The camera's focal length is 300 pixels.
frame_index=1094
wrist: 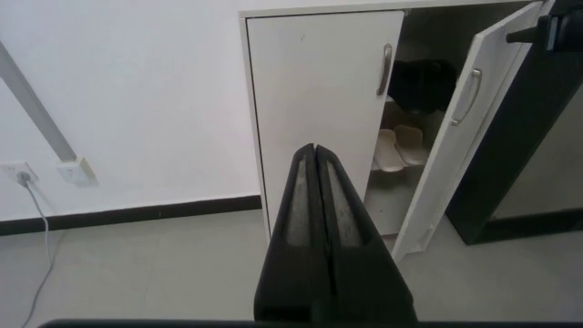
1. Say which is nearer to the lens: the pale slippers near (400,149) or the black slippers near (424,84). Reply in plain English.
Should be the black slippers.
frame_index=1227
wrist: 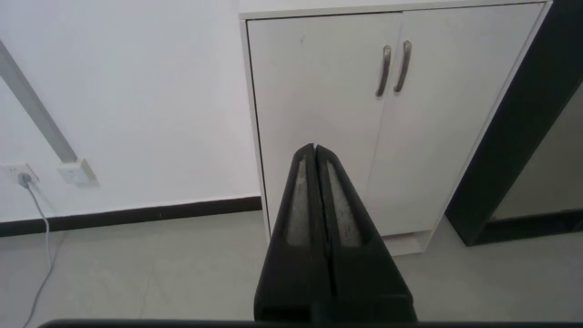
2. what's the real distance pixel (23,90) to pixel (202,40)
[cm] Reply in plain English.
Roughly 41.9 cm in a straight line.
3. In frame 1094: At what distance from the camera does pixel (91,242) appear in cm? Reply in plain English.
Close to 95.0 cm.
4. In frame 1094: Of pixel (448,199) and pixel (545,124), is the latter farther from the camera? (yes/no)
No
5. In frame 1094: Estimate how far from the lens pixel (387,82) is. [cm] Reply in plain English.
Pixel (387,82) sits about 48.2 cm away.
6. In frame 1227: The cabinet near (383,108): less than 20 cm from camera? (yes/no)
No
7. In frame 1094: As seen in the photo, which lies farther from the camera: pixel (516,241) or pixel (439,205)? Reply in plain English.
Pixel (516,241) is deeper.
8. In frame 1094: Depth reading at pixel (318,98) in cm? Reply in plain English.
Its depth is about 48.7 cm.
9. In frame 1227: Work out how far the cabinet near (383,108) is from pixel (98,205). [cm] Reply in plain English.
Roughly 90.0 cm.
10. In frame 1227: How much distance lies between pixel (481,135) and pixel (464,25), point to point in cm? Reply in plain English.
approx 25.4 cm
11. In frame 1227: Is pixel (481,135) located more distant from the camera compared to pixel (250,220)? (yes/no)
No
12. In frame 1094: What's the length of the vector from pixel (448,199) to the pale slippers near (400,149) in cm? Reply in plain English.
Around 16.6 cm.
